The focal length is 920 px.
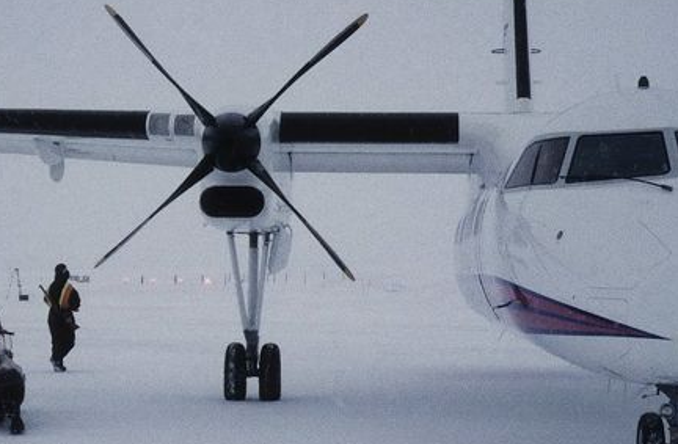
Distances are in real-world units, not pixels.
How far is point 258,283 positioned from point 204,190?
1676mm

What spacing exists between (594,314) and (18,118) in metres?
7.55

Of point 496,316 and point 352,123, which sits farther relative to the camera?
point 352,123

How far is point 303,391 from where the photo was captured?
12142 millimetres

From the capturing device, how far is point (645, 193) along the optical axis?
687 centimetres

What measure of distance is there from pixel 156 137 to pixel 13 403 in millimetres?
4131

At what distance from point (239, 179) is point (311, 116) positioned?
1360 mm

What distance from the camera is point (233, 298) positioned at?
41.8 m

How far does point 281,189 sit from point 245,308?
5.42 ft

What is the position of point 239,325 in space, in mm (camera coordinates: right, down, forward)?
(-2756, 2852, 25334)

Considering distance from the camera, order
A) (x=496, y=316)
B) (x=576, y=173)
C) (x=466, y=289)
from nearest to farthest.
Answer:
(x=576, y=173) < (x=496, y=316) < (x=466, y=289)

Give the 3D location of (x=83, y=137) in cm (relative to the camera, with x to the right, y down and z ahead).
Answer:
(-325, -109, 1149)

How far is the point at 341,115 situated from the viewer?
37.0 feet

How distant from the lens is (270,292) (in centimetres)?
4948

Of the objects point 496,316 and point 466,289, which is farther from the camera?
point 466,289

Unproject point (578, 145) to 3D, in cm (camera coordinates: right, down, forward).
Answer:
(188, -61, 768)

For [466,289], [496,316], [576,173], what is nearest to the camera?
[576,173]

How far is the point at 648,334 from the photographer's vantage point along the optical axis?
6367mm

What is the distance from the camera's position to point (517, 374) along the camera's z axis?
49.1ft

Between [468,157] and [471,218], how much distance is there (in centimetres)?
168

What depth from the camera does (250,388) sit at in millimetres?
12873

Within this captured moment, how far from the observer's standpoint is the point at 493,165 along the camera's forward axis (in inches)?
412

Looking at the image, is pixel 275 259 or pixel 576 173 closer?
pixel 576 173
